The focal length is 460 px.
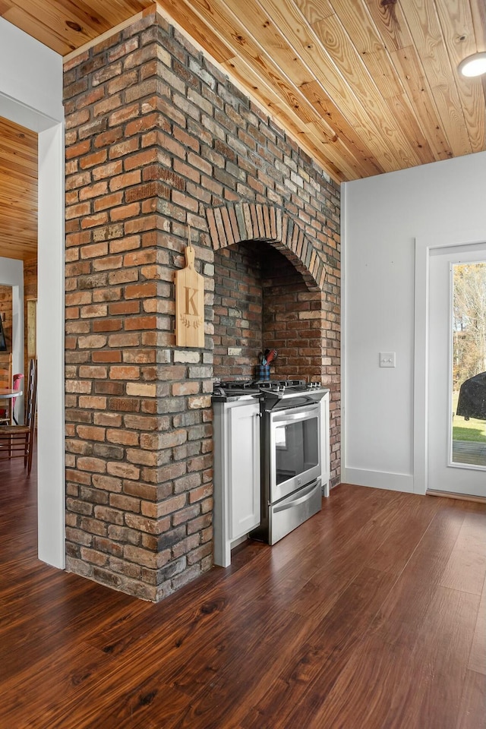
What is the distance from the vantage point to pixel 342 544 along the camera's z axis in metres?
2.59

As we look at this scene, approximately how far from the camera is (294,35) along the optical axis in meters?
2.15

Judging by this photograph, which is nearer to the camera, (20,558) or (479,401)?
(20,558)

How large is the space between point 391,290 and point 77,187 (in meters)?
2.50

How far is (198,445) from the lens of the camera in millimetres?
2193

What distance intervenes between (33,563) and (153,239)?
1.74 metres

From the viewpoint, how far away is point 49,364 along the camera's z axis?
7.57 feet

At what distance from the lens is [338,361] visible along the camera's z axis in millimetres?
3857

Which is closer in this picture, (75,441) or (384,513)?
(75,441)

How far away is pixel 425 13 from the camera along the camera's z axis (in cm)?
201

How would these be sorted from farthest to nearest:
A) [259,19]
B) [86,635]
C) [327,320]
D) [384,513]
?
[327,320] → [384,513] → [259,19] → [86,635]

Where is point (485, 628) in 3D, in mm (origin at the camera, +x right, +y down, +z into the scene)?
(941, 1023, 1785)

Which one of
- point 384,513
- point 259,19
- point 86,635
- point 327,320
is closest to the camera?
point 86,635

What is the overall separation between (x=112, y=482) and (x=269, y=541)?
100 centimetres

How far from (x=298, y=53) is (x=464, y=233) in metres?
1.88

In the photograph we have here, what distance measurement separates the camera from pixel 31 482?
3953mm

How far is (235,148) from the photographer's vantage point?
2.49 meters

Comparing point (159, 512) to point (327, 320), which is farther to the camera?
point (327, 320)

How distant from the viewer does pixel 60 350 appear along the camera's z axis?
7.43 ft

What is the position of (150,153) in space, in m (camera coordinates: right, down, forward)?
(-0.39, -0.90, 1.96)

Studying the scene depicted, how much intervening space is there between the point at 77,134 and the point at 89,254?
600 mm

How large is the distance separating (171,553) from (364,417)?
2.27 metres

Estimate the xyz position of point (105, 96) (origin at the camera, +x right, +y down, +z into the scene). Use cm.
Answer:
(-63, -123, 211)
